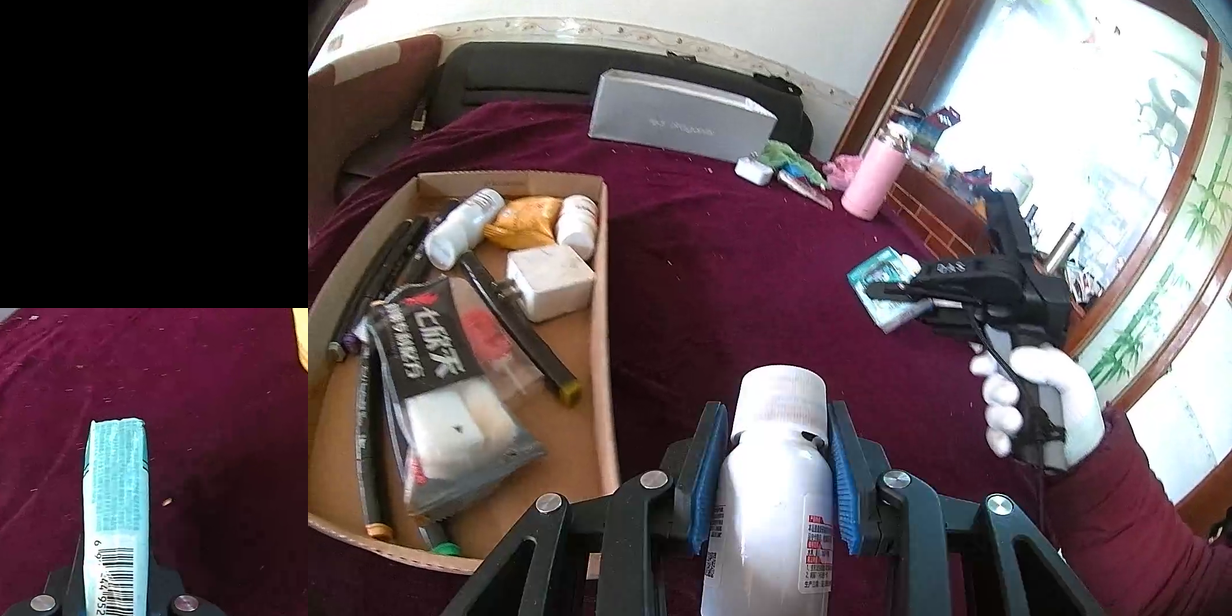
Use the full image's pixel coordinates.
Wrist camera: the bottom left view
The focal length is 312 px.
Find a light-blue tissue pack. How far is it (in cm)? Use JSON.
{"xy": [117, 517], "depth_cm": 8.3}
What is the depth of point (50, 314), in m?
0.317
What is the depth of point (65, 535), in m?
0.168
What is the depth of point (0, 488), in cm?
22.2
